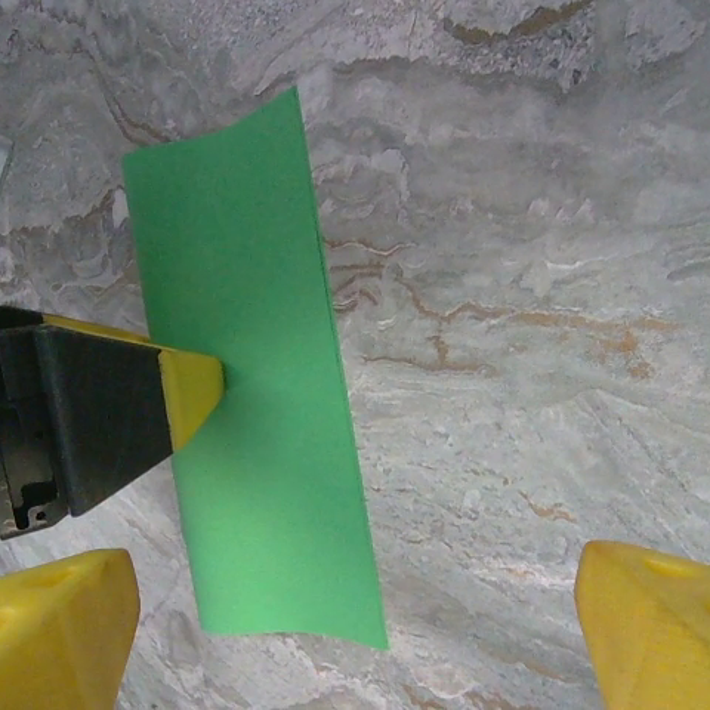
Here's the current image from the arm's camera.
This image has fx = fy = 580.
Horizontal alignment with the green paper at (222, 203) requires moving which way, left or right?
left
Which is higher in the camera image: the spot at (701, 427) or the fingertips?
the spot at (701, 427)
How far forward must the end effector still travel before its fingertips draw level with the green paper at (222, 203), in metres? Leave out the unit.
0.162
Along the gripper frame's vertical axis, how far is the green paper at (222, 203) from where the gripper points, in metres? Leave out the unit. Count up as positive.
0.029
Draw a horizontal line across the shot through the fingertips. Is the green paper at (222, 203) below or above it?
above
